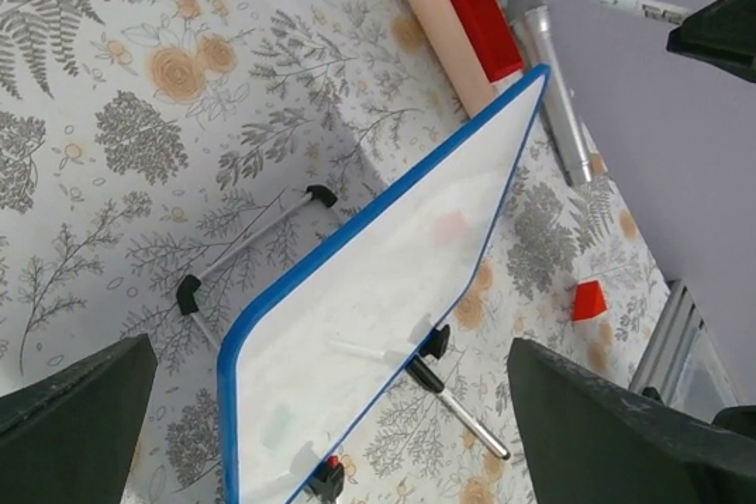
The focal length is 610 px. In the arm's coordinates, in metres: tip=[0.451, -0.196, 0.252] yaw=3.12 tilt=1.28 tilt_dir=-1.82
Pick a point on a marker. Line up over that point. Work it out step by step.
Marker: at (655, 10)
Spot straight below the gripper: (67, 422)
Error right in the image: about 0.240 m
Error up in the image: about 0.239 m
Image right, in the arm's axes = (cos(yaw), sin(yaw)) = (cos(3.12), sin(3.12)) = (-1.000, 0.022)
Image up, in the arm's axes = (-sin(yaw), cos(yaw)) = (-0.022, -1.000)
Move = error right * image right + error up * image up = 0.240 * (-1.000, 0.022) + 0.239 * (-0.022, -1.000) = (-0.245, -0.234) m
New position = tip + move = (0.451, -0.196) + (-0.245, -0.234) = (0.206, -0.430) m
Distance to move = sqrt((-0.245)^2 + (-0.234)^2) = 0.339 m
Lined up before moving (within 0.02 m)? 0.339 >= 0.02, so no
